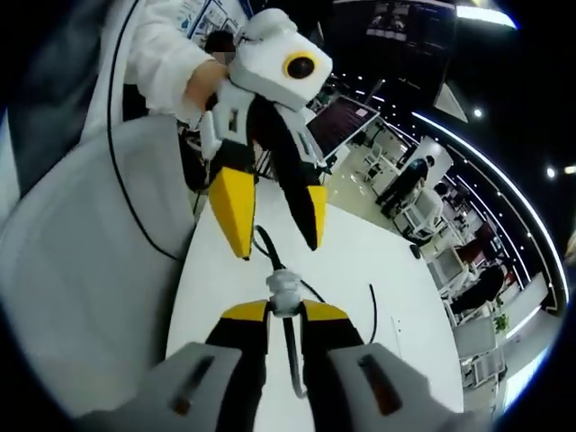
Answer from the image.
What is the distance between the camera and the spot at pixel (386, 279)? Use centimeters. Depth: 58.3 cm.
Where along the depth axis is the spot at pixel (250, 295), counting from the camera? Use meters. Estimated at 0.329 m.
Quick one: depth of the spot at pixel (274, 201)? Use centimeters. It's about 57.9 cm away.
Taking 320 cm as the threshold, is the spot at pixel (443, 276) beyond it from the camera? No.
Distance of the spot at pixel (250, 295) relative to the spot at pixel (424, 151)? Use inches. roughly 256.7 in
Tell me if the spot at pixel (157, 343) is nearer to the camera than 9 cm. No.
